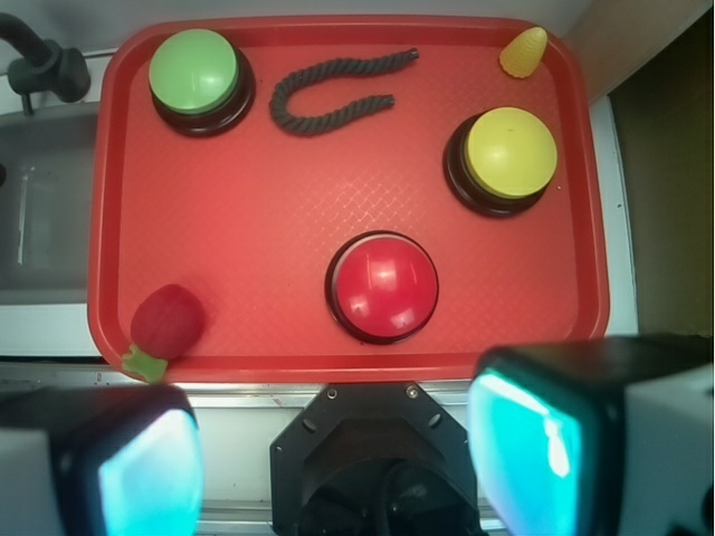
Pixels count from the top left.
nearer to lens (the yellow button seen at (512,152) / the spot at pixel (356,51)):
The yellow button seen at (512,152)
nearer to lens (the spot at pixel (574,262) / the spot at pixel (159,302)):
The spot at pixel (159,302)
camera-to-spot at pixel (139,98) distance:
30 centimeters
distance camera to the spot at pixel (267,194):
30 centimeters
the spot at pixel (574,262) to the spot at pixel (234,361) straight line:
29 centimeters
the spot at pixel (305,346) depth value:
29 centimeters
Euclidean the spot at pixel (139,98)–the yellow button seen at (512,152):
31 centimeters
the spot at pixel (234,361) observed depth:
28 centimeters
